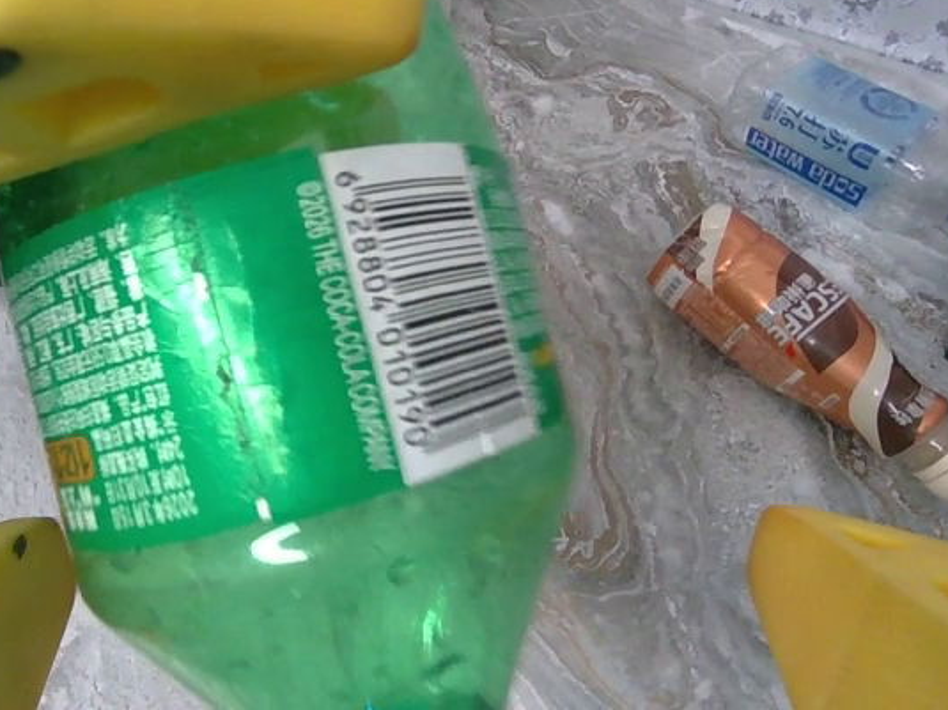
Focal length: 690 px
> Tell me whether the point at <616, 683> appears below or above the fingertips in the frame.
The point at <616, 683> appears below the fingertips in the frame.
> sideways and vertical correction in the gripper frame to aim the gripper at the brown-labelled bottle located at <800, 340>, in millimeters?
In the end effector's frame, pointing the fingers straight at the brown-labelled bottle located at <800, 340> calls for a shift of 179 millimeters right and 83 millimeters down.
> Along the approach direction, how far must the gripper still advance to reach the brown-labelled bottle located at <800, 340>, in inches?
The along-axis distance from the fingertips to the brown-labelled bottle located at <800, 340> works out to 7.9 inches.
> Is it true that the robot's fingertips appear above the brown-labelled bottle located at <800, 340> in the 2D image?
No.
